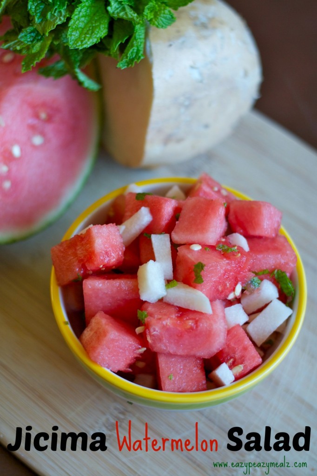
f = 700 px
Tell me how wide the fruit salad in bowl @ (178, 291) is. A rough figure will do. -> 120 millimeters
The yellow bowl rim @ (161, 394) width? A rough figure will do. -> 112 millimeters
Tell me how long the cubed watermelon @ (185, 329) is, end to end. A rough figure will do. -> 36 millimeters
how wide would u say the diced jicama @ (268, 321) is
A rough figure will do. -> 11 millimeters
